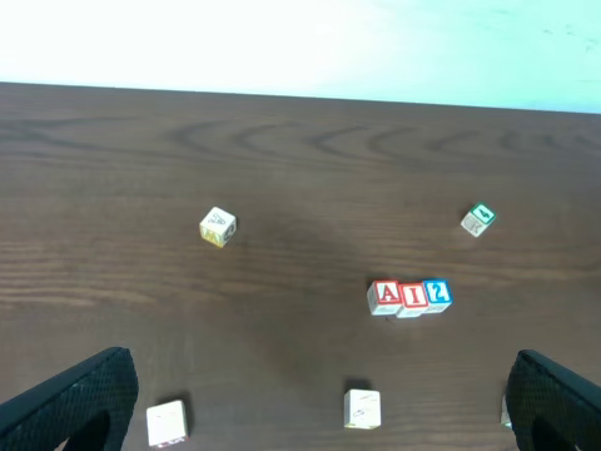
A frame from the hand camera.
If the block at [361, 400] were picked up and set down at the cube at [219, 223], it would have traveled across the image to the left.
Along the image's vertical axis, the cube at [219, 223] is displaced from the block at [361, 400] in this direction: up.
